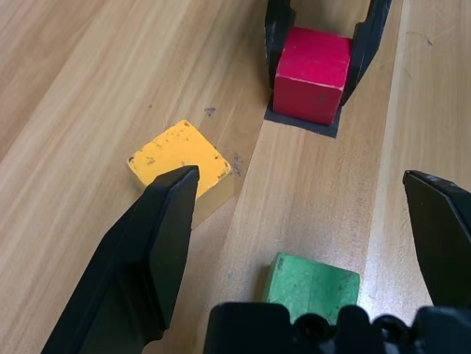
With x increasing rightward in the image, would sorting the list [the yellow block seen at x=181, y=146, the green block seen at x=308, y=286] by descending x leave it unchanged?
No.
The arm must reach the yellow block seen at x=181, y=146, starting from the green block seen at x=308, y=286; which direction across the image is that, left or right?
Left.
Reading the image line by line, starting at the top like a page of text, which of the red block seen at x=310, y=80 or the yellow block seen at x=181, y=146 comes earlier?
The red block.
